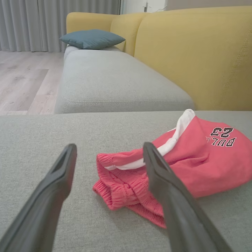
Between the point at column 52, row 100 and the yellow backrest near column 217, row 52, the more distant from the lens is the point at column 52, row 100.
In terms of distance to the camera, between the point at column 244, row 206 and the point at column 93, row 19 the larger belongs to the point at column 93, row 19.
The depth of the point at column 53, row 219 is 6.3cm.
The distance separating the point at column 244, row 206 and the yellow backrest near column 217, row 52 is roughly 61.1cm.
